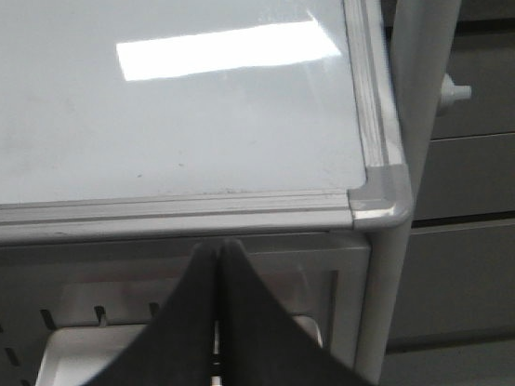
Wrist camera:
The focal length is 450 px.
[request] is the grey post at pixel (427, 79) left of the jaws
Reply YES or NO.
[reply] NO.
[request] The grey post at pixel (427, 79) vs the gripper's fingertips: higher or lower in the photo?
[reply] Higher.
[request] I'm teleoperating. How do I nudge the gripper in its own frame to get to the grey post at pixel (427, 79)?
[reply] Right: 10.3 cm, up: 2.5 cm, forward: 12.5 cm.
